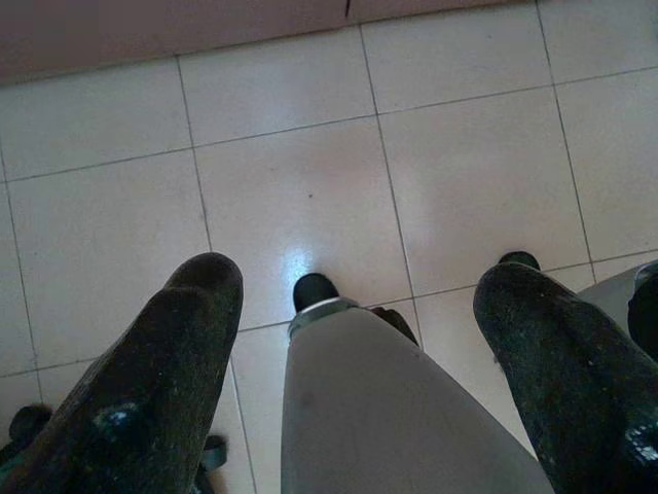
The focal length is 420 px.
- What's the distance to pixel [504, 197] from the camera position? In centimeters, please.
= 64.5
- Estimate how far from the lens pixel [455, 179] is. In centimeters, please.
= 64.4
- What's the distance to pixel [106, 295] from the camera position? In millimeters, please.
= 623
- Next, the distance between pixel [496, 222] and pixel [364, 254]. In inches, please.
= 8.3
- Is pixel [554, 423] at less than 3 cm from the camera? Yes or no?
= No
